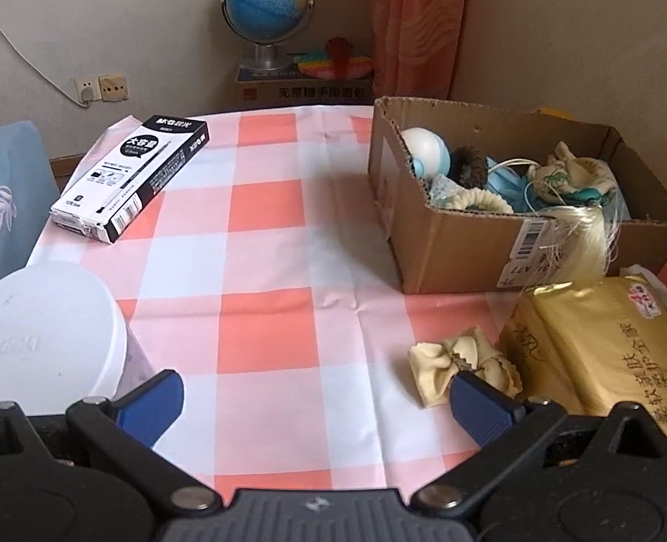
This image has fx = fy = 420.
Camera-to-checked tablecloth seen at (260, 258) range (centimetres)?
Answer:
27.3 centimeters
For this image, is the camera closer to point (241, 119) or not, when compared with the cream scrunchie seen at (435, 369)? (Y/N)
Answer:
N
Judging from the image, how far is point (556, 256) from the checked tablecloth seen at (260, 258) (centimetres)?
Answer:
18.5 centimeters
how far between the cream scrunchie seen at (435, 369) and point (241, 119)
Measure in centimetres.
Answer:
31.5 centimeters
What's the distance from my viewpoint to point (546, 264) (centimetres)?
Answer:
24.0 centimeters
